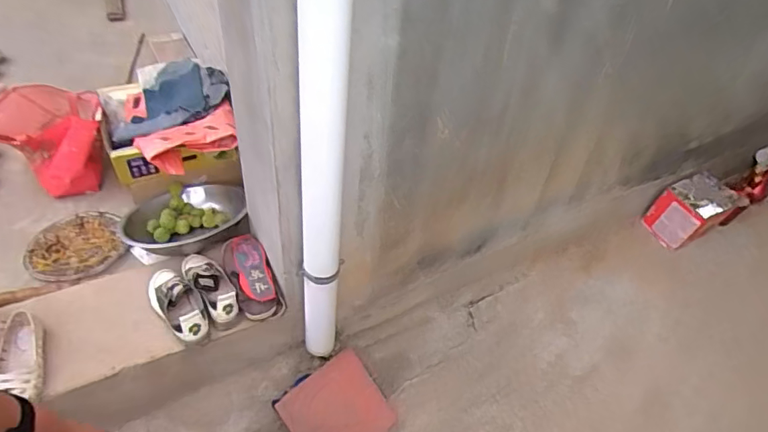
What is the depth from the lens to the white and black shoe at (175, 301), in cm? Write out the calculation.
Edge pixels: (153, 274), (206, 337)
Real size across the line of sight ~ 18.7 cm
Size in the image = sqrt((206 - 153)**2 + (337 - 274)**2) = 82 px
Focal length ~ 480 px
Distance = focal length * real size / size in the image = 480 * 18.7 / 82 = 109.5 cm
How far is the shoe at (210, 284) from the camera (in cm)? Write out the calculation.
Edge pixels: (190, 255), (234, 319)
Real size across the line of sight ~ 18.4 cm
Size in the image = sqrt((234 - 190)**2 + (319 - 255)**2) = 78 px
Distance = focal length * real size / size in the image = 480 * 18.4 / 78 = 113.2 cm
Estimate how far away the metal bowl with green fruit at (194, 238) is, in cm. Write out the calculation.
Edge pixels: (119, 234), (246, 207)
Real size across the line of sight ~ 34.6 cm
Size in the image = sqrt((246 - 119)**2 + (234 - 207)**2) = 130 px
Distance = focal length * real size / size in the image = 480 * 34.6 / 130 = 127.8 cm
